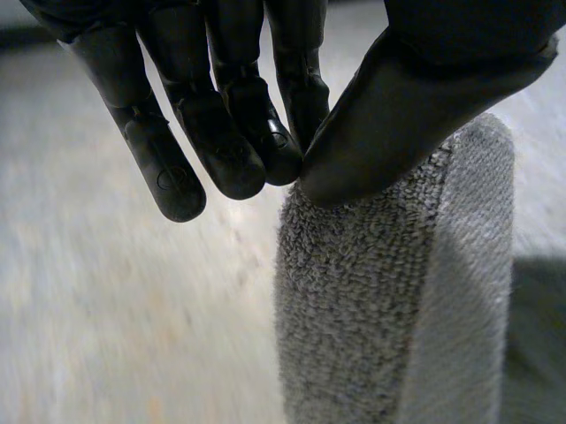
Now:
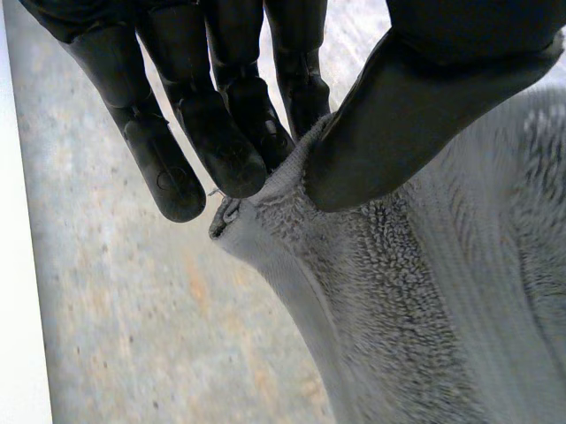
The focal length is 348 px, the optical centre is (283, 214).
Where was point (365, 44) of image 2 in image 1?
hidden
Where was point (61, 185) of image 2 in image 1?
[12, 317]
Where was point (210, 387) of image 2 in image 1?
out of view
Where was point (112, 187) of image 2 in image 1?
[72, 318]
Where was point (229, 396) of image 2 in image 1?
out of view
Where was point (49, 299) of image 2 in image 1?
out of view
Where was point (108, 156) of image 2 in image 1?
[71, 282]
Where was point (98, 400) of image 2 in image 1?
out of view
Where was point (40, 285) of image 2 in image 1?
out of view
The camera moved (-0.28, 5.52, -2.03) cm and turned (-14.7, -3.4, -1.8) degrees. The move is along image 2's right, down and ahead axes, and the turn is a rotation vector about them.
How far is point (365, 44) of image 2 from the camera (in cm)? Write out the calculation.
Same point in image 1: hidden, so can't triangulate
Depth ≈ 74.4 cm
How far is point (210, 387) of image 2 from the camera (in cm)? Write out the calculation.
Same point in image 1: out of view, so can't triangulate
Depth ≈ 45.5 cm
